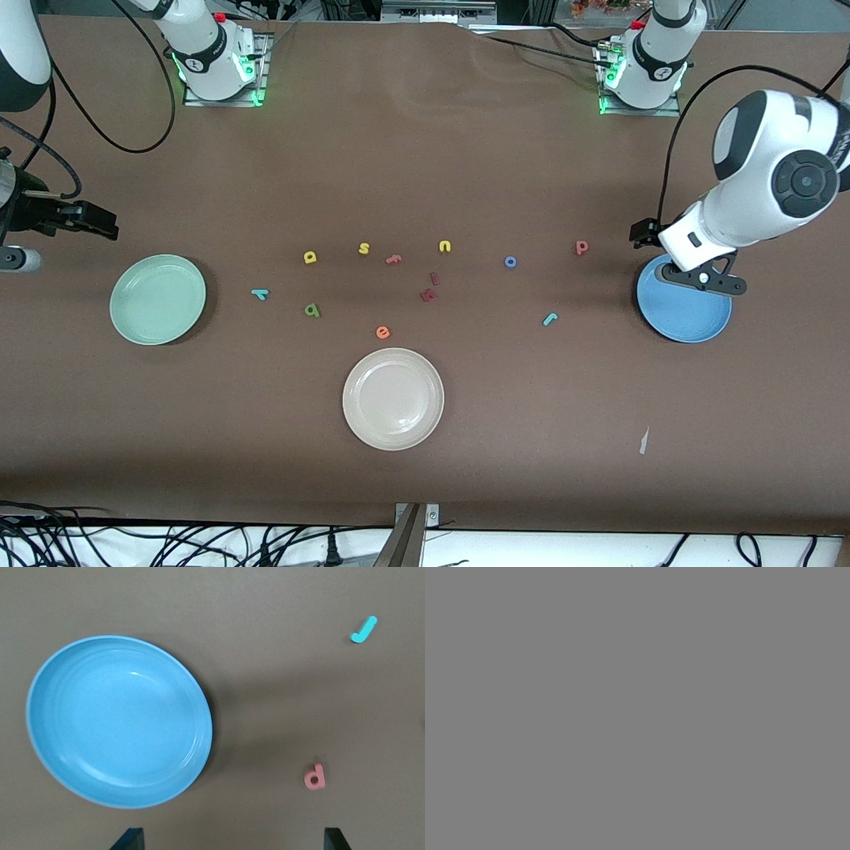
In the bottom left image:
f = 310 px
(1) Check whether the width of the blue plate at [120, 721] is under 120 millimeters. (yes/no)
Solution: no
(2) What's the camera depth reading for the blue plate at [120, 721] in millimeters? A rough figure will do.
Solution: approximately 348 millimeters
